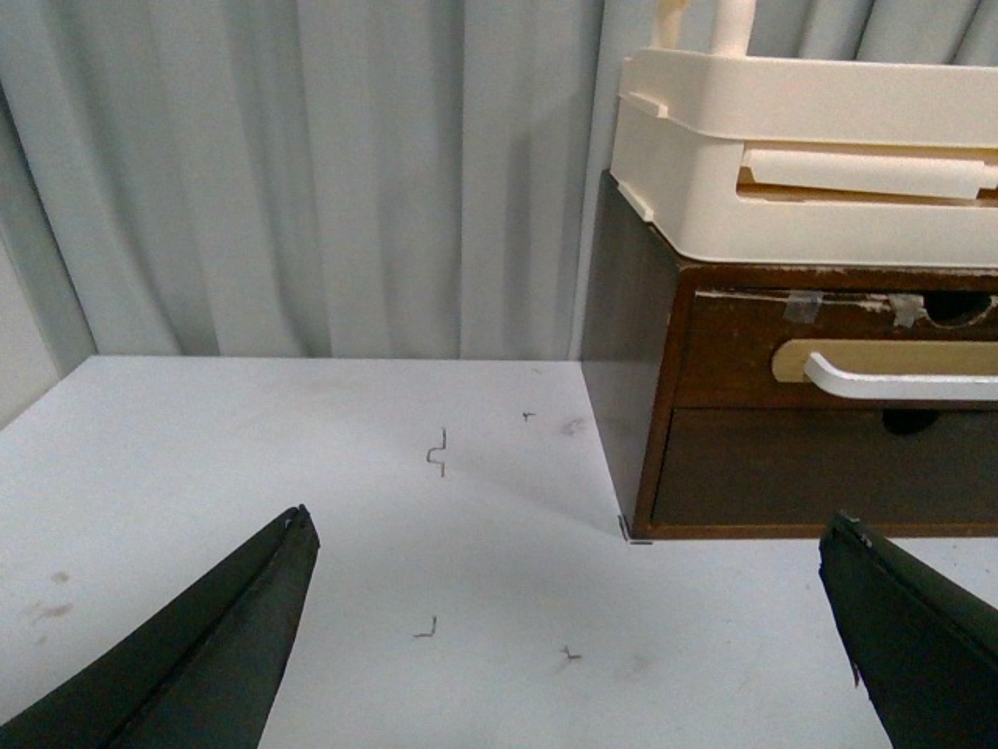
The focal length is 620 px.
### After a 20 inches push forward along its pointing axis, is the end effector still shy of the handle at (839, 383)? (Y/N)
N

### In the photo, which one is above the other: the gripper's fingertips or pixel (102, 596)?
the gripper's fingertips

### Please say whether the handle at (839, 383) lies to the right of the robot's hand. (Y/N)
Y

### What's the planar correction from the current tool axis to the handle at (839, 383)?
right by 7.4 inches, down by 4.3 inches

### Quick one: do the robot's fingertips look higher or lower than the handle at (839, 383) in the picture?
lower

